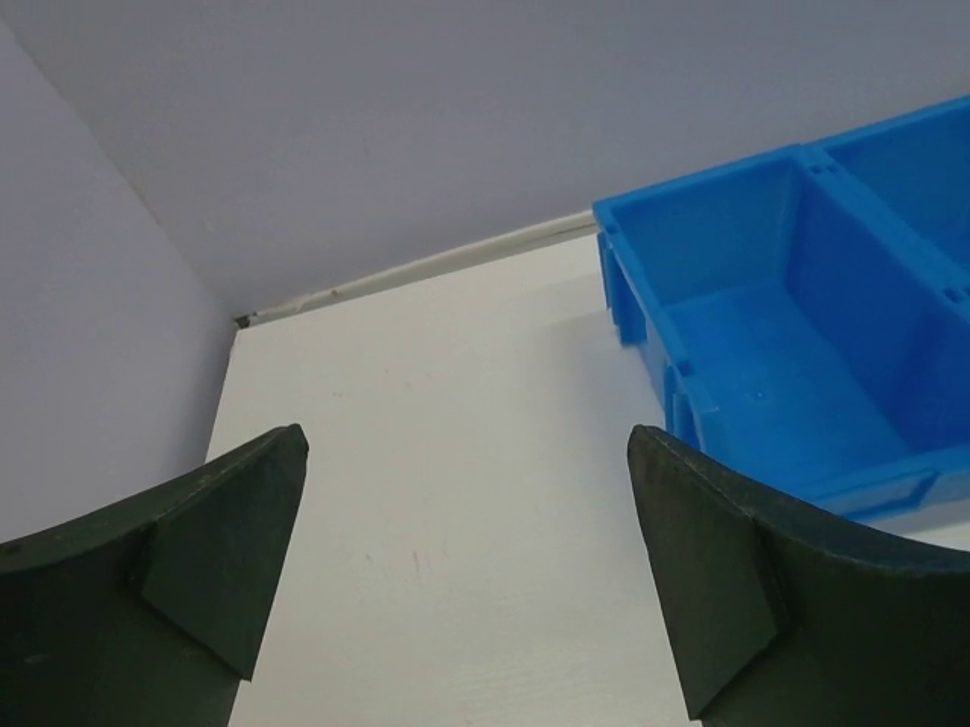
from the fingertips, is the blue plastic bin @ 796,321 under 0.93 meters away
yes
